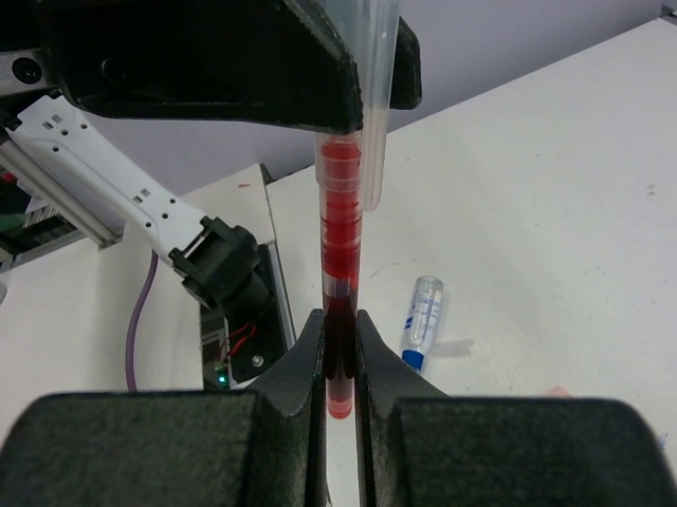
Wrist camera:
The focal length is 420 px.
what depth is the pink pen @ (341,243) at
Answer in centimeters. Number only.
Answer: 10.3
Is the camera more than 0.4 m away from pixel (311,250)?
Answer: Yes.
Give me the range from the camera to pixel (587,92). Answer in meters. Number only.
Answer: 0.613
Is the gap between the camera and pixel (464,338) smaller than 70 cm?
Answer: Yes.
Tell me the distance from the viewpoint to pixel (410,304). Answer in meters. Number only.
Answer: 0.464
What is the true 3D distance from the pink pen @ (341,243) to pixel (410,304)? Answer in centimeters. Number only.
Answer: 37.2
